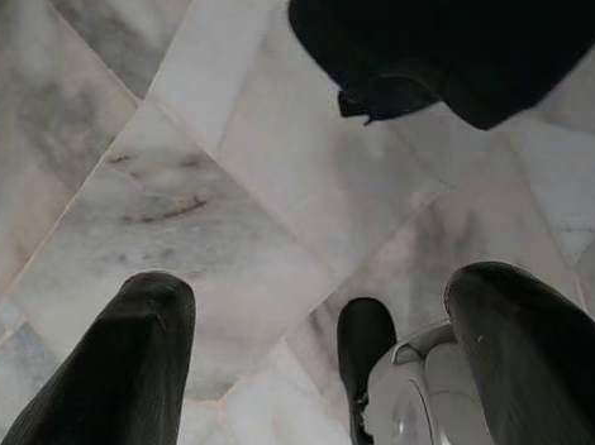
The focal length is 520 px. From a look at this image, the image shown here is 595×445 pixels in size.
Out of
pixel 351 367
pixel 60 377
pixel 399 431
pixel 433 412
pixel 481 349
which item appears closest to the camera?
pixel 60 377

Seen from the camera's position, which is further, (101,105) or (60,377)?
(101,105)

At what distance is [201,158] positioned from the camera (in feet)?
2.168

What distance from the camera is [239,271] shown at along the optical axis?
2.103 ft

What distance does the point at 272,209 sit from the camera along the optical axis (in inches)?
25.60

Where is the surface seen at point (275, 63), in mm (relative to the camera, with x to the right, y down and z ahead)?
(-29, -204, 675)

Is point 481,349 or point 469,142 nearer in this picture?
point 481,349

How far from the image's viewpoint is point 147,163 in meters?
0.662

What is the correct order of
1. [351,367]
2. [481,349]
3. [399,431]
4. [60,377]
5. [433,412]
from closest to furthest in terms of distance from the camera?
[60,377] < [481,349] < [433,412] < [399,431] < [351,367]

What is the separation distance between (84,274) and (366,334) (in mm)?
361

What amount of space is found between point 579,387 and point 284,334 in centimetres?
58.0

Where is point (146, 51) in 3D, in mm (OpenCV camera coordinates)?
(-199, -224, 682)

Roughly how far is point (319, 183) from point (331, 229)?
60 millimetres

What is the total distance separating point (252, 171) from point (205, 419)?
0.315 m

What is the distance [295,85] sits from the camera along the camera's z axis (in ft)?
2.199

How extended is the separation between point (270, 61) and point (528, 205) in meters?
0.374

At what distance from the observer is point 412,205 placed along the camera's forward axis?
25.42 inches

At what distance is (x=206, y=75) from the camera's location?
0.675 metres

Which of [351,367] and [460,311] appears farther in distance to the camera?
[351,367]

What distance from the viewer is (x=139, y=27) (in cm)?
68.7

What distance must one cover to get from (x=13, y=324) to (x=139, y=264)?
0.587 feet

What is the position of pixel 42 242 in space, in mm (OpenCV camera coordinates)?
(-328, 25, 651)

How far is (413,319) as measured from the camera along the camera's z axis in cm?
62.5
